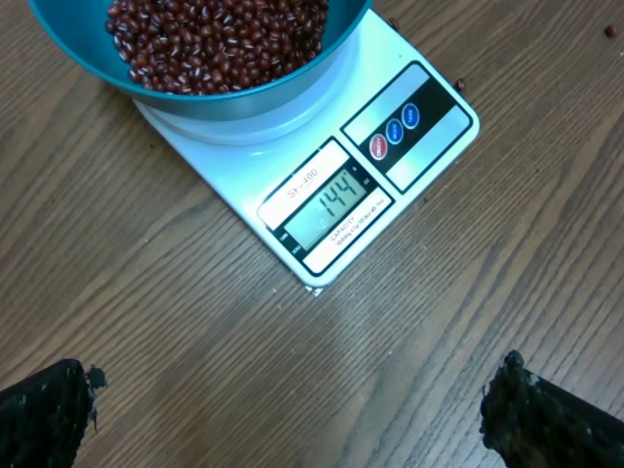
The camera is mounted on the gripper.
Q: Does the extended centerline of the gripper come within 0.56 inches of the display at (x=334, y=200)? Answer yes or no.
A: No
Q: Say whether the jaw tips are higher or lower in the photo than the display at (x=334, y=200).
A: Lower
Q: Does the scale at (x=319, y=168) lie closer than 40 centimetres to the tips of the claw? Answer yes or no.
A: Yes
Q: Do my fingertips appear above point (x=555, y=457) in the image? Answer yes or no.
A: Yes
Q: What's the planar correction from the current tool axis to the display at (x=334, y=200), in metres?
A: 0.02 metres right and 0.02 metres down
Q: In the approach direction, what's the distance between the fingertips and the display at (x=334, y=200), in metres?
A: About 0.17 metres
